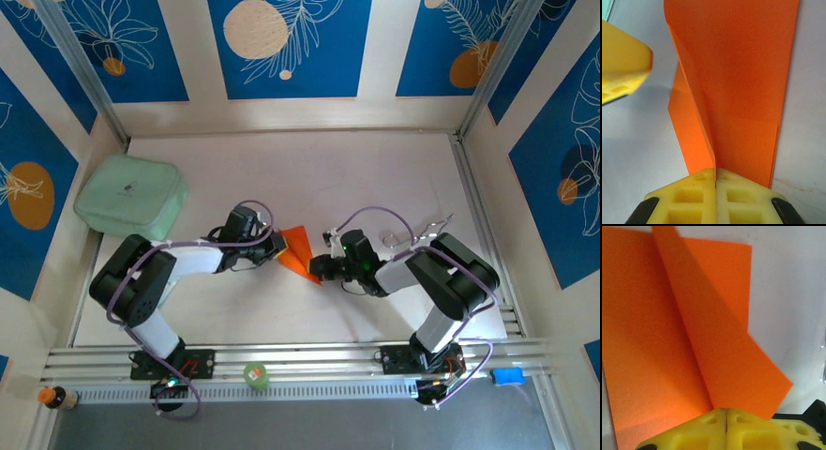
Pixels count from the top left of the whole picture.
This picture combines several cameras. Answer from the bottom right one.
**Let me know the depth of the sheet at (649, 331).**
The depth is 0.102 meters.

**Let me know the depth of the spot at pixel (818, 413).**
The depth is 0.196 meters.

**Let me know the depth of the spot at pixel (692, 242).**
The depth is 0.110 meters.

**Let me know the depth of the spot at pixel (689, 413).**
The depth is 0.133 meters.

